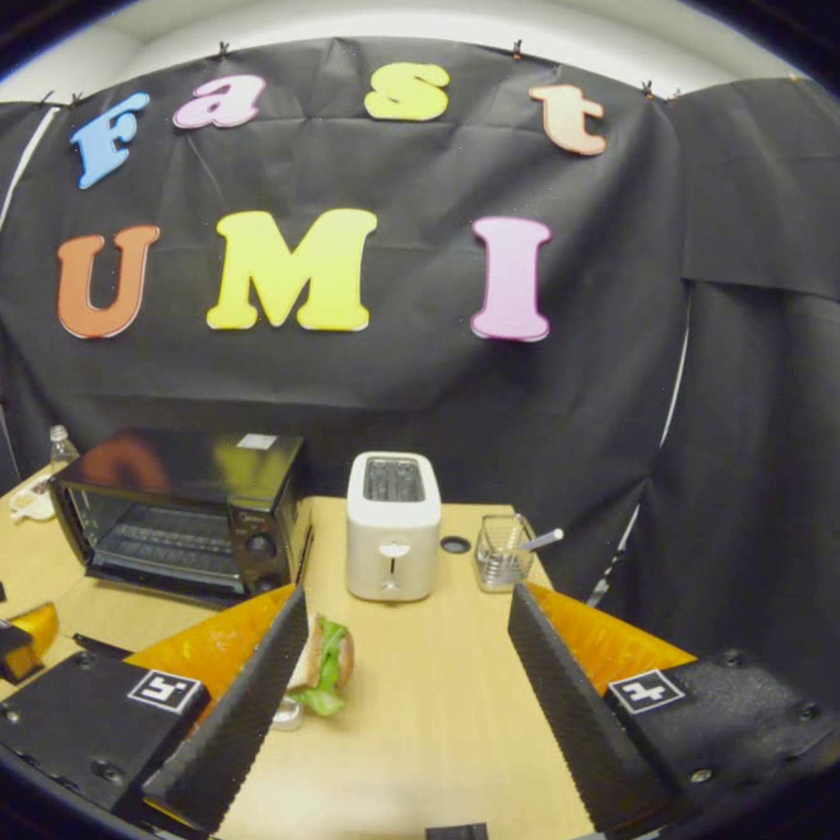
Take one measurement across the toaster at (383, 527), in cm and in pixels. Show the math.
Actual size ≈ 11.4 cm
Edges: (348, 527), (438, 527)
Apparent size = 438 - 348 = 90 px
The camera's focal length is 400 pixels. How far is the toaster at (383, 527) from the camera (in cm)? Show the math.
Distance = focal length × actual size / apparent size = 400 × 11.4 / 90 = 50.7 cm
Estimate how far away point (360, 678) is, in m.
0.392
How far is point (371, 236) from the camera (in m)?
0.725
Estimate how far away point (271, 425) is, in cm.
83.4
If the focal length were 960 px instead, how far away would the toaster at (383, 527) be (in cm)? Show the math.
Distance = focal length × actual size / apparent size = 960 × 11.4 / 90 = 121.6 cm
